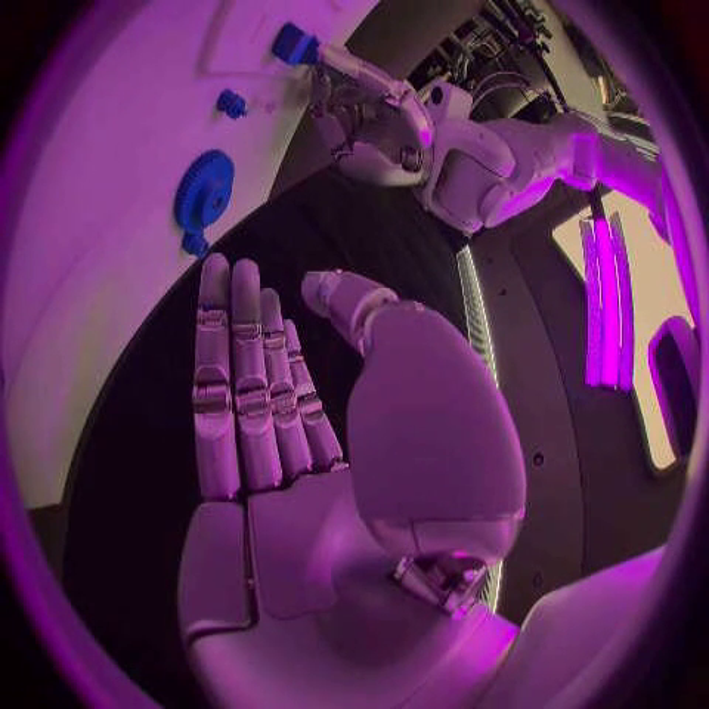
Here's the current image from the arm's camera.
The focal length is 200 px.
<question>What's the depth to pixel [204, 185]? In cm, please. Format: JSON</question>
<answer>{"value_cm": 11.0}</answer>
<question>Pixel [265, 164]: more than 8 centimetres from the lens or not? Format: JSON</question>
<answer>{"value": true}</answer>
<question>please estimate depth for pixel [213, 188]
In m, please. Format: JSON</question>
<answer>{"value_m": 0.117}</answer>
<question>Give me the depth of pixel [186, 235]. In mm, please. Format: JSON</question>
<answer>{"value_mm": 141}</answer>
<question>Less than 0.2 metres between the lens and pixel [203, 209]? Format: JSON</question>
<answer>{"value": true}</answer>
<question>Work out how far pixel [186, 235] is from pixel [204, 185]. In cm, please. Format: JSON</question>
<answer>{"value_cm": 5.4}</answer>
